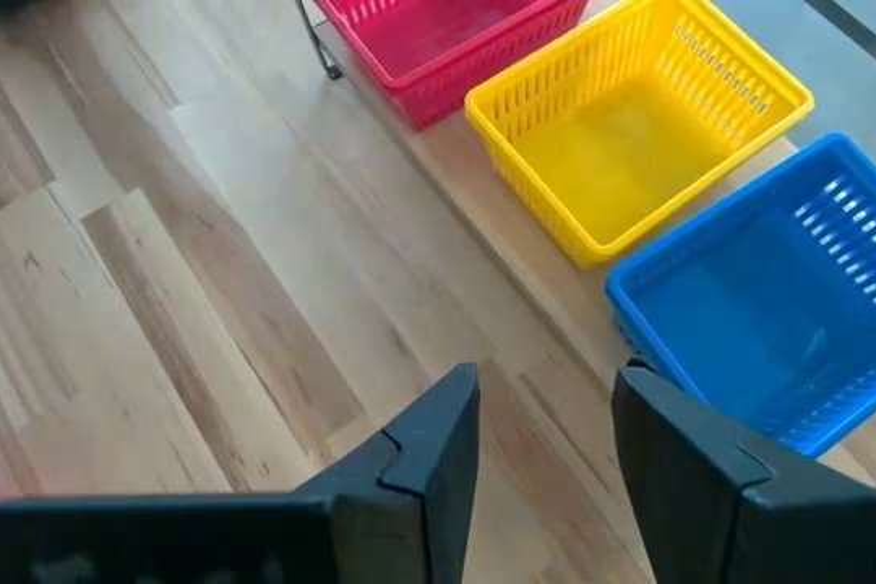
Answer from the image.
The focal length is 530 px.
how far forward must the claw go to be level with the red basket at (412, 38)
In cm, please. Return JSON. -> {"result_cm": 35.2}
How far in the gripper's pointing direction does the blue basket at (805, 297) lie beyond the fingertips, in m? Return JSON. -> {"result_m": 0.194}
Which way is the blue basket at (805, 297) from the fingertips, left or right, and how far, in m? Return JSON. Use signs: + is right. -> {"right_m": 0.171}
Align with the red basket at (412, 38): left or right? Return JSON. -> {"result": "left"}
